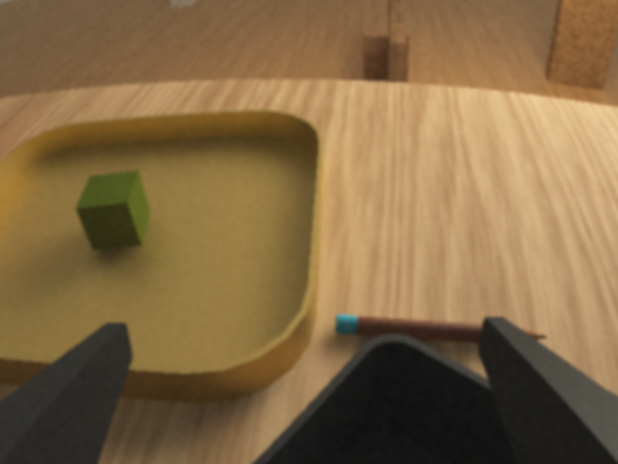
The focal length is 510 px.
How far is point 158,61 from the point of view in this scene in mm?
2399

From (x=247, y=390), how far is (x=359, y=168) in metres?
0.194

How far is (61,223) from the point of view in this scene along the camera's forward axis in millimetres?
330

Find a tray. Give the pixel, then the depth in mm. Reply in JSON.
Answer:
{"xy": [168, 286], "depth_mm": 279}

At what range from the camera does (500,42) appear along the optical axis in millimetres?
2466

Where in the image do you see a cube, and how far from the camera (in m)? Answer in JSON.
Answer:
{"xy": [115, 211], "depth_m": 0.288}

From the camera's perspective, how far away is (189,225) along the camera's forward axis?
31.9 centimetres

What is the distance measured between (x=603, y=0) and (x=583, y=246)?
208.5 centimetres

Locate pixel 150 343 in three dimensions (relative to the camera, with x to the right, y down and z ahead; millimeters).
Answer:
(-81, 56, 249)

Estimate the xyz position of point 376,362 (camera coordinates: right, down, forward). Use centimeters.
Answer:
(2.4, 4.6, 17.5)

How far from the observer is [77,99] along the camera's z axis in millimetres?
499

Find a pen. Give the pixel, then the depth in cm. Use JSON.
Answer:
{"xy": [414, 329], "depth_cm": 24.3}

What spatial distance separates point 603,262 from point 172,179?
29.6 centimetres

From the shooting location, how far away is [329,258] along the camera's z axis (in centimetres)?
29.5

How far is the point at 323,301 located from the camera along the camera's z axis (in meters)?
0.270

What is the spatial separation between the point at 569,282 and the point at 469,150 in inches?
5.67

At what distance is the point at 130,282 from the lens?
0.283 meters
